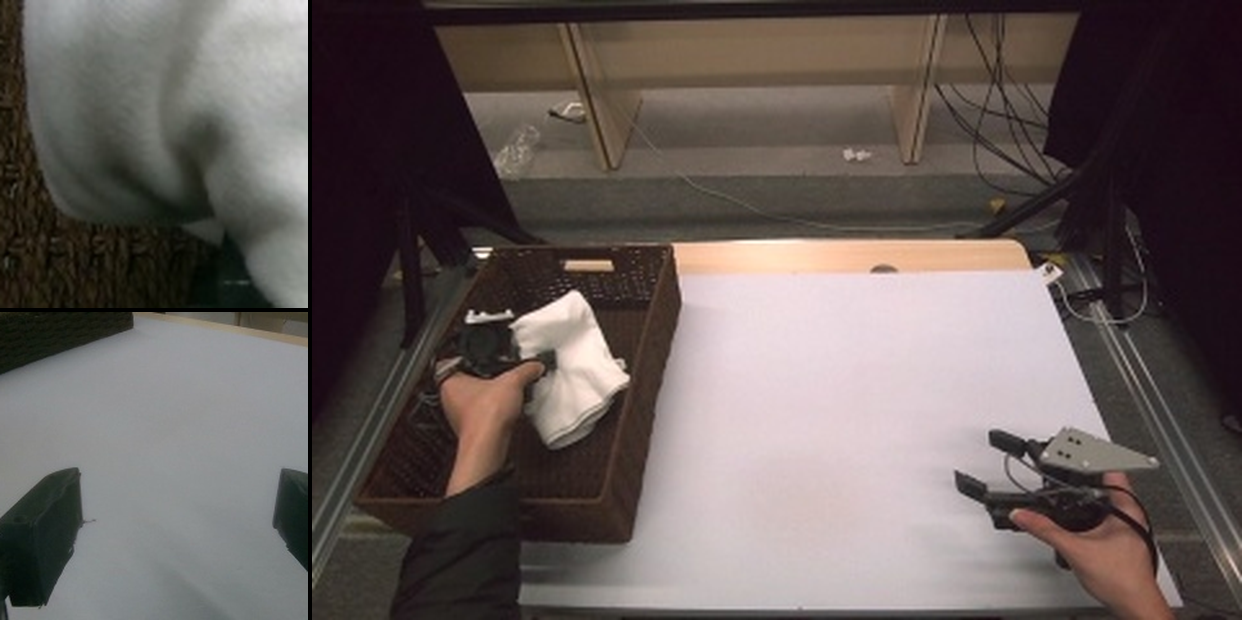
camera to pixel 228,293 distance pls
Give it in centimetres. 7.7
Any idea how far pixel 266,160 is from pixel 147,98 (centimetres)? 1.9
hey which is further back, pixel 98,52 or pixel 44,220 pixel 44,220
